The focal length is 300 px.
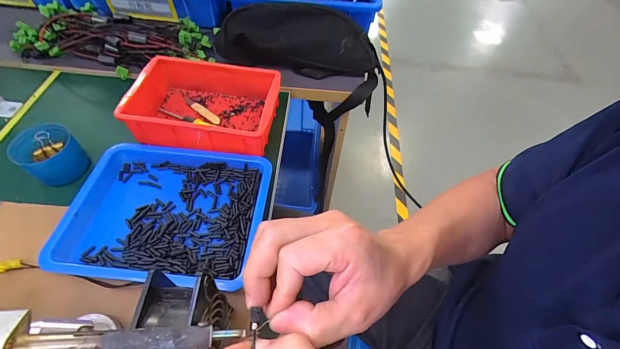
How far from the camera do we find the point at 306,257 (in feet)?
0.655

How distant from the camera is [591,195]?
227mm

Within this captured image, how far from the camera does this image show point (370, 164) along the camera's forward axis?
1549 millimetres

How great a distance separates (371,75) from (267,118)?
23.9cm

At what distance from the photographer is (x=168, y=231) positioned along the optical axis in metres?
0.353

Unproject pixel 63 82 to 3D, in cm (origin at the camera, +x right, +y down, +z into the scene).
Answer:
(-40.9, -15.2, 50.6)

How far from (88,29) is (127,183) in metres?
0.312

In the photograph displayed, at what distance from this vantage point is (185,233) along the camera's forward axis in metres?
0.355

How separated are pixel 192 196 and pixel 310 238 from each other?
23.1cm

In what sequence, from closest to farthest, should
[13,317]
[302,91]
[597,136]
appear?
[13,317] < [597,136] < [302,91]

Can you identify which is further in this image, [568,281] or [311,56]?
[311,56]

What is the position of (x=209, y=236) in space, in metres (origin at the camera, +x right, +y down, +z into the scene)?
(-0.117, 0.072, 0.356)

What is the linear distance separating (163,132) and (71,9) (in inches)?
15.92

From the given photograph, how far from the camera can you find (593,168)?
0.238 metres

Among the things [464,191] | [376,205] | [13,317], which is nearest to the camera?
[13,317]

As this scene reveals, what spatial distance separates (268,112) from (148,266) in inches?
9.08

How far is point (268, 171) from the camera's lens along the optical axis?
0.401 m

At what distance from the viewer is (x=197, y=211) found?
374mm

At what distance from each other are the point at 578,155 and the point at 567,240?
80mm

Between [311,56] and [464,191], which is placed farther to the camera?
[311,56]

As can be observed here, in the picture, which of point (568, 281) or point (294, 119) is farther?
point (294, 119)

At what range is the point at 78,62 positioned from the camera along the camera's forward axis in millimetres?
536

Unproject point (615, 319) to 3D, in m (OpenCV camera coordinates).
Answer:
(0.184, 0.087, 0.184)
